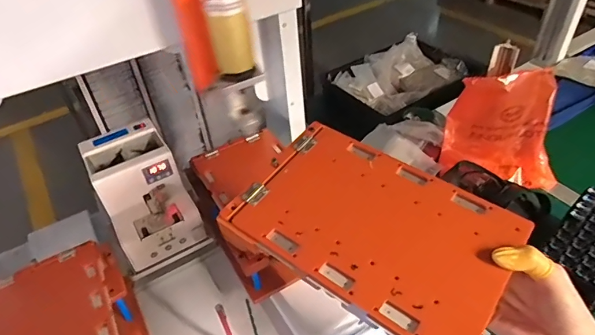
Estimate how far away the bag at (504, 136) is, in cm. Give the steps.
Opposite edges: (528, 70), (528, 188)
Physical span ~ 23.6 cm
Span in the image = 188 - 70 = 118 px
Focal length ~ 420 px
Depth = focal length * physical span / span in the image = 420 * 23.6 / 118 = 84.0 cm
